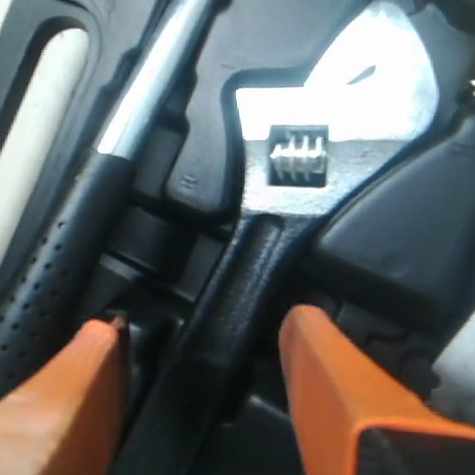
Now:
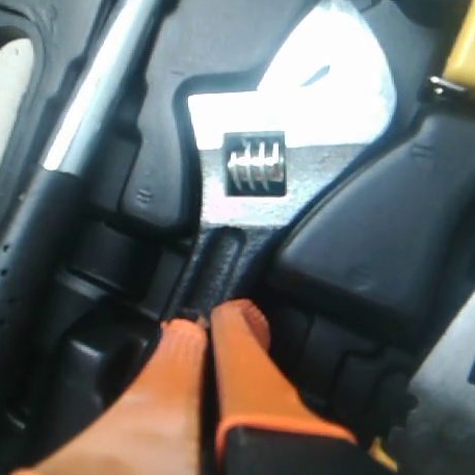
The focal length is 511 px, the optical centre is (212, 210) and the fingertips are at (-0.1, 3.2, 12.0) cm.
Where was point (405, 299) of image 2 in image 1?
[437, 286]
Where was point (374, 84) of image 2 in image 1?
[417, 85]
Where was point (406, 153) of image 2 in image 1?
[446, 150]
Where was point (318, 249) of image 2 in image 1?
[355, 238]
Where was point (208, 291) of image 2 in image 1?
[246, 274]
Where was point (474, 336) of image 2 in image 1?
out of view
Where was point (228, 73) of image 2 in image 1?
[276, 69]
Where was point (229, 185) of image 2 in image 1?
[271, 175]
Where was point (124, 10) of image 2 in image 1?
[180, 5]
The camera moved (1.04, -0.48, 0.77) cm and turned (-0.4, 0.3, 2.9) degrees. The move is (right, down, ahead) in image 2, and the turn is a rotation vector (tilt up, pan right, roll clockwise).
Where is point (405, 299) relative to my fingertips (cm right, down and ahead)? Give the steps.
In image 1: (437, 286)
Lens distortion: small
Without the rotation = (437, 286) rotated by (0.4, -0.3, -2.9) degrees = (437, 271)
Parallax in x = 437 - 405 = 32 px
Pixels from centre = 437 - 212 = 225 px
Depth = (focal length * move right - pixels from centre * move ahead) / parallax = (511 * 1.04 - 225 * 0.77) / 32 = (531.44 - 173.25) / 32 = 358.19 / 32 = 11.2 cm
Right of the camera = (x - centre x) * depth / focal length = (405 - 212) * 11.2 / 511 = 4.2 cm
Down from the camera = (y - centre y) * depth / focal length = (299 - 210) * 11.2 / 511 = 2.0 cm
From the fingertips = (right, down, depth) - fingertips = (4.2, 2.0, 11.2) - (-0.1, 3.2, 12.0) = (4.3, -1.2, -0.8) cm
Would the fingertips close on that exact spot? maybe
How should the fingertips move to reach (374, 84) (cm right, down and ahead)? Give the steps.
In image 1: (417, 85)
Lens distortion: small
Without the rotation = (417, 85) rotated by (0.4, -0.3, -2.9) degrees = (408, 71)
Parallax in x = 408 - 374 = 34 px
Pixels from centre = 408 - 212 = 196 px
Depth = (focal length * move right - pixels from centre * move ahead) / parallax = (511 * 1.04 - 196 * 0.77) / 34 = (531.44 - 150.92) / 34 = 380.52 / 34 = 11.2 cm
Right of the camera = (x - centre x) * depth / focal length = (374 - 212) * 11.2 / 511 = 3.6 cm
Down from the camera = (y - centre y) * depth / focal length = (84 - 210) * 11.2 / 511 = -2.8 cm
From the fingertips = (right, down, depth) - fingertips = (3.6, -2.8, 11.2) - (-0.1, 3.2, 12.0) = (3.7, -6.0, -0.8) cm
Would the fingertips close on that exact spot? no
